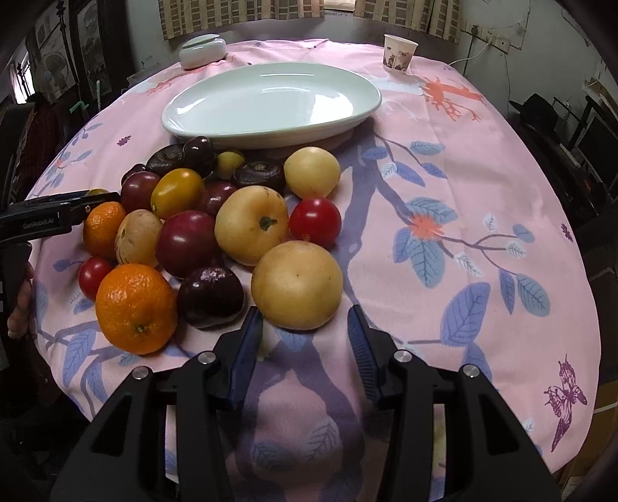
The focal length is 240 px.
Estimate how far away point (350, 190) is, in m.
0.175
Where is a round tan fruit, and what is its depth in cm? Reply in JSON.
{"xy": [297, 281], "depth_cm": 10.5}
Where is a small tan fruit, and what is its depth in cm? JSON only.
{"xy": [138, 232], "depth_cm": 11.7}
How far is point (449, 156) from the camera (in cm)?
19.4
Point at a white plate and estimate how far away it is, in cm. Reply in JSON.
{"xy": [271, 105], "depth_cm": 24.5}
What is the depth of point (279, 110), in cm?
23.8
